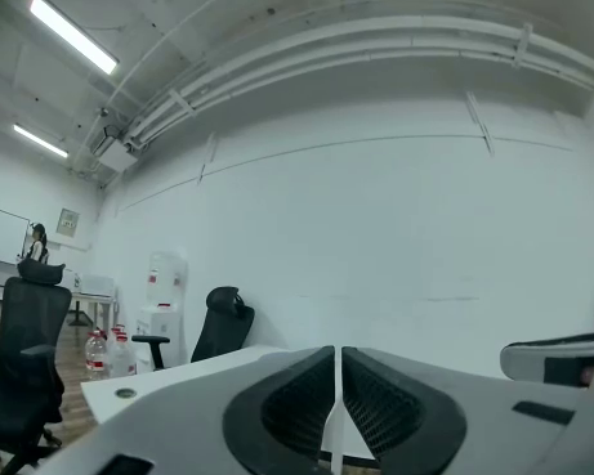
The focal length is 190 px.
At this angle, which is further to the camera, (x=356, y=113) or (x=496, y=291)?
(x=356, y=113)

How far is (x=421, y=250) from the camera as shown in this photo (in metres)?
0.908

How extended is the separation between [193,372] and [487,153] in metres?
1.944

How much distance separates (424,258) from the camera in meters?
0.890

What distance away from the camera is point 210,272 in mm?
1520

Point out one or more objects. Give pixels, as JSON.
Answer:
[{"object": "table", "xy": [175, 377]}]

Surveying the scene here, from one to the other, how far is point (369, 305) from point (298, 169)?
106.2 cm

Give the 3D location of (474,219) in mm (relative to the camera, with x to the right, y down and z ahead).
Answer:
(976, -125, 814)

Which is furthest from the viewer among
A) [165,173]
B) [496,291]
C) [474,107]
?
[165,173]

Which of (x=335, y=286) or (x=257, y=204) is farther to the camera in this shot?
(x=257, y=204)

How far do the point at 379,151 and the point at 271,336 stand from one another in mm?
1405

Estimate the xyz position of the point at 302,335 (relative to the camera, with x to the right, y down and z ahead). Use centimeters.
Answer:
(1.6, 57.0, 106.0)

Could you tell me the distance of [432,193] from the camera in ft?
3.161

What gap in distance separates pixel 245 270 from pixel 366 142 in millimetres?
1239

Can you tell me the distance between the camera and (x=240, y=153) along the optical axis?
1.795m

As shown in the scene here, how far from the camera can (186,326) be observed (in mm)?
1505

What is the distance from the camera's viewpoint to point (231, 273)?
1418 millimetres

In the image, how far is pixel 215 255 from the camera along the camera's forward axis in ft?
5.053
